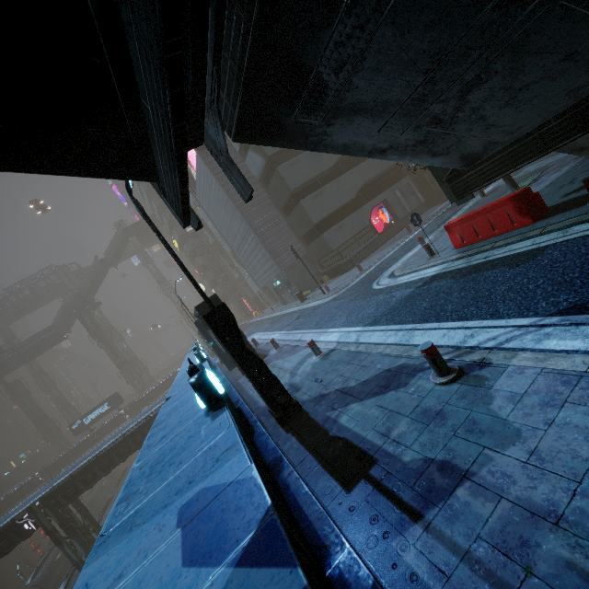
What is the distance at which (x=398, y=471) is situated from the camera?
3.61 m

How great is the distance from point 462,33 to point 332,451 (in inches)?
243

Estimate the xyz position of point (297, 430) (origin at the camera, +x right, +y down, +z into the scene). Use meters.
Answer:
(0.07, 2.79, 6.05)

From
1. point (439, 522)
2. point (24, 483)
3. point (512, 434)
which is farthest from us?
point (24, 483)

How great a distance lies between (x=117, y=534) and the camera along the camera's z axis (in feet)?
6.43

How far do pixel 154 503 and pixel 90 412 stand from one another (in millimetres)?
55050

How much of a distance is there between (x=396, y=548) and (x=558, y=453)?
175 cm

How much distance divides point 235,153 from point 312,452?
84.3 feet

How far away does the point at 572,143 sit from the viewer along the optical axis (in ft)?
27.3

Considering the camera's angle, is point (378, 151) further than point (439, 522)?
Yes

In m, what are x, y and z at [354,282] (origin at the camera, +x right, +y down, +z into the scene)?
(3.53, -0.73, 17.27)

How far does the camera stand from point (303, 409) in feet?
22.0

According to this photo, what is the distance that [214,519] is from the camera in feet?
4.66

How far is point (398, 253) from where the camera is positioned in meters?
16.5

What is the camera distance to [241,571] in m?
1.05

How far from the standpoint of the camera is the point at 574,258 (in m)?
5.29

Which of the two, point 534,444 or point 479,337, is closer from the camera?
point 534,444

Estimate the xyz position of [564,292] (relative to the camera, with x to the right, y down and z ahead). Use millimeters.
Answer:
(4253, -36, 4637)

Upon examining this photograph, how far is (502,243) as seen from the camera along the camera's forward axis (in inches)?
317

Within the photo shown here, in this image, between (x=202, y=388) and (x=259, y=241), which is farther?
(x=259, y=241)

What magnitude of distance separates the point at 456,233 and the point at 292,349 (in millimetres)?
7452

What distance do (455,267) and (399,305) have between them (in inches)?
77.5

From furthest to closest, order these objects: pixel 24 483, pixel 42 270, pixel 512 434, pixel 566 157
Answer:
1. pixel 42 270
2. pixel 24 483
3. pixel 566 157
4. pixel 512 434
